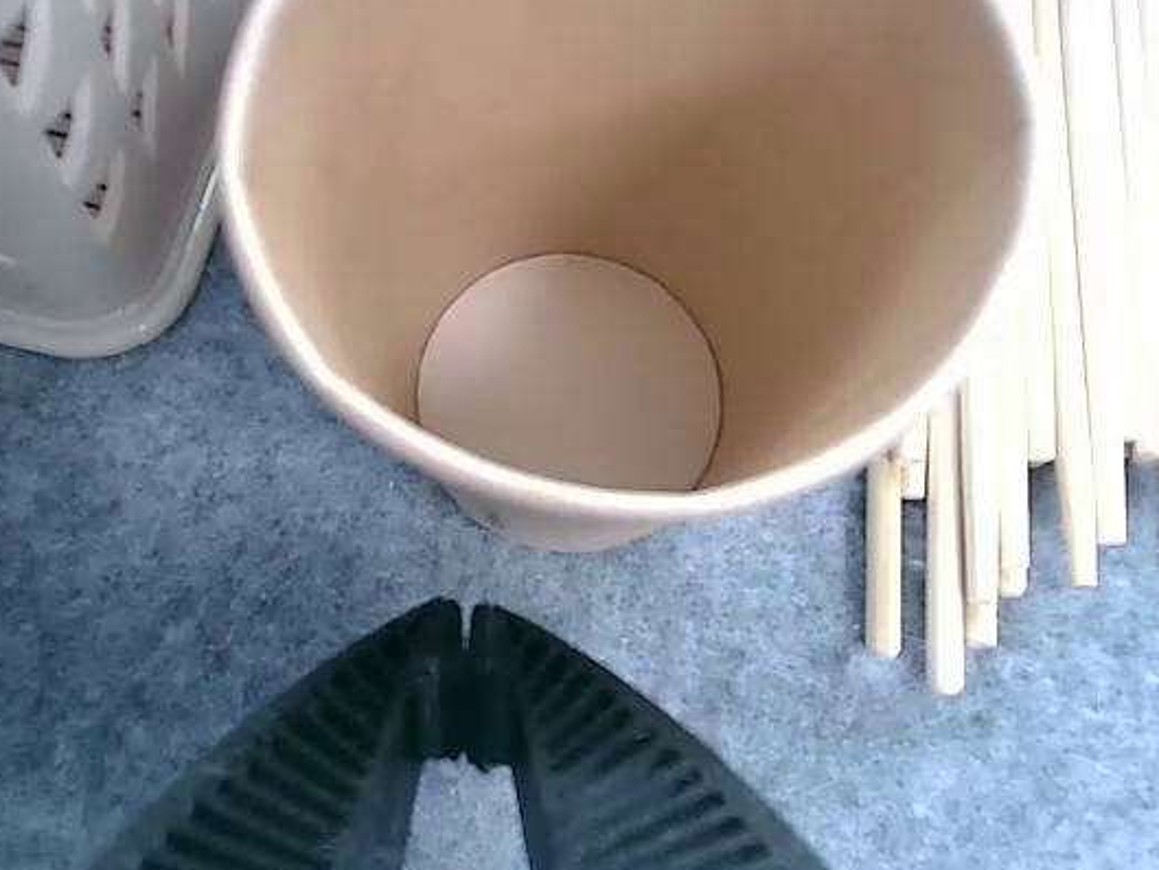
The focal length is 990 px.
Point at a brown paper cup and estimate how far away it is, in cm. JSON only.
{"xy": [625, 218], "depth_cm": 16.5}
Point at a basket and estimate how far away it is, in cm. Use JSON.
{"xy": [75, 101], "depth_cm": 13.3}
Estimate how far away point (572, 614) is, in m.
0.164
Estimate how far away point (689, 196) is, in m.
0.151
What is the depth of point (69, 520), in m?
0.163
